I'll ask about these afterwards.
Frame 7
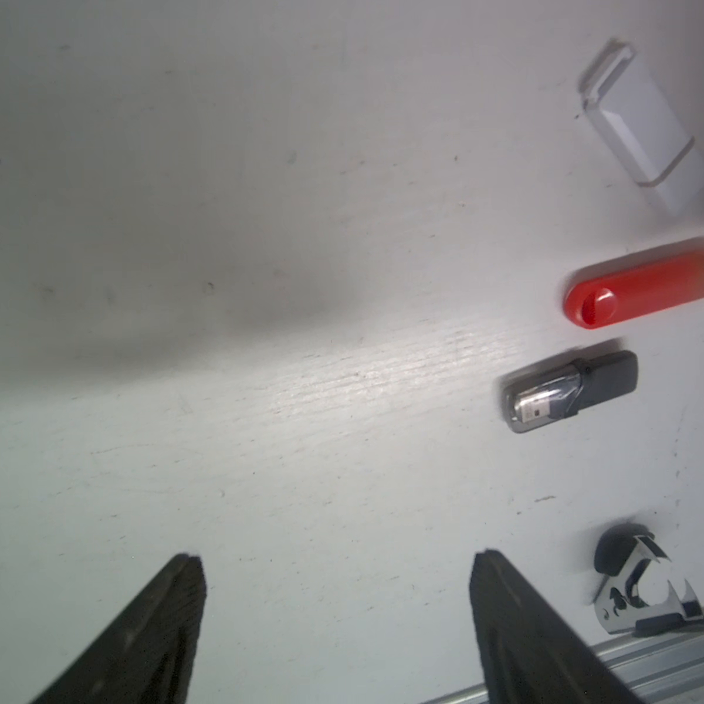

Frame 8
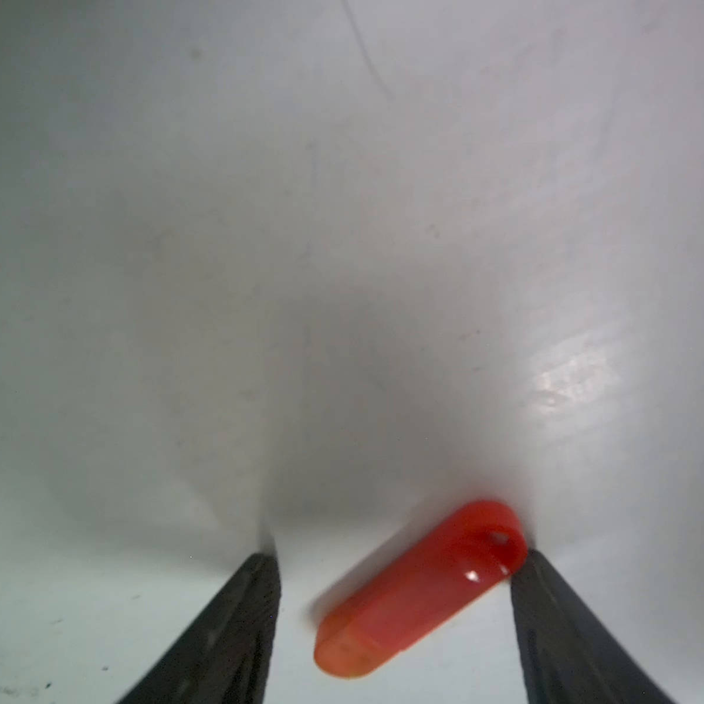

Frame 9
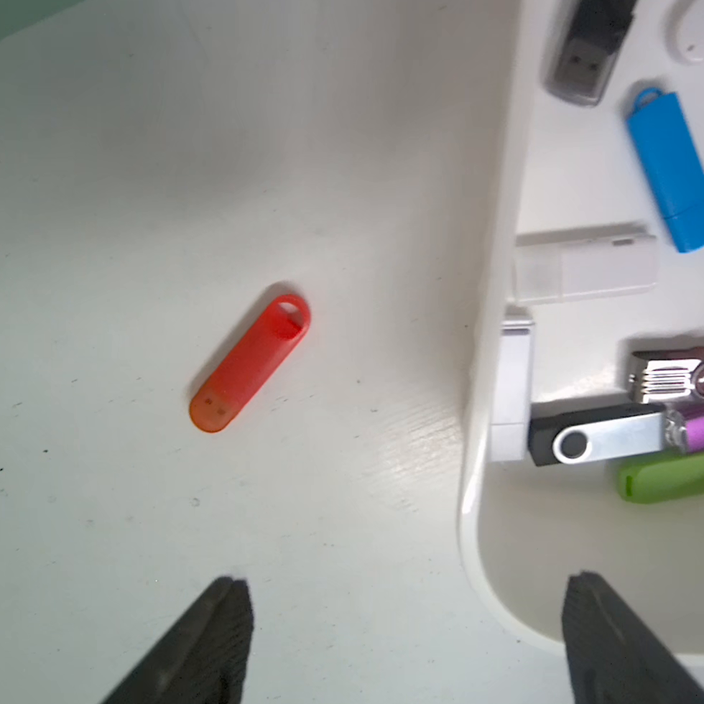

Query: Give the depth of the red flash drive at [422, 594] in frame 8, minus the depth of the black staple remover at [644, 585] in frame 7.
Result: -3.9 inches.
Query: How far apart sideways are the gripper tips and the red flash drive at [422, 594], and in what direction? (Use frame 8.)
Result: Right 0.2 inches.
